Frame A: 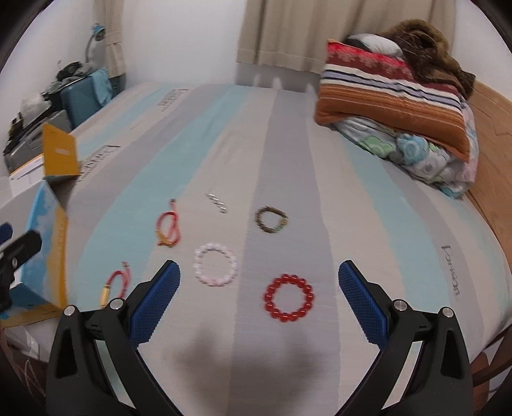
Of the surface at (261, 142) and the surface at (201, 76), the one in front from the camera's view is the surface at (261, 142).
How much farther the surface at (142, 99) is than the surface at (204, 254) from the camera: 50.6cm.
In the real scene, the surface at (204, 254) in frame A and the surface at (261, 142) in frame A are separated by 41.7cm, point to point.
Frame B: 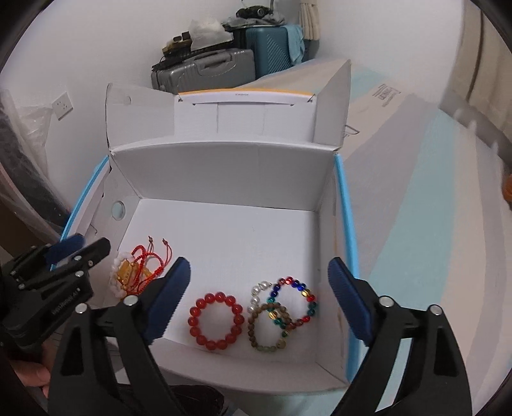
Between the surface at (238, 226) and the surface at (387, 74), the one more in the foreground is the surface at (238, 226).
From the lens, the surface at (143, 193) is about 32.3cm away.
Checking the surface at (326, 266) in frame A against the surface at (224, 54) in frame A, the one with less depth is the surface at (326, 266) in frame A.
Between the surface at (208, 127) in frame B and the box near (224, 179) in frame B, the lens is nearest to the box near (224, 179) in frame B.
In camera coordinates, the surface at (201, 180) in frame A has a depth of 42.7cm.
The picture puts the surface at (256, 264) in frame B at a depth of 26.1cm.
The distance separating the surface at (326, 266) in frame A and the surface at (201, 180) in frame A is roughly 31.5cm.
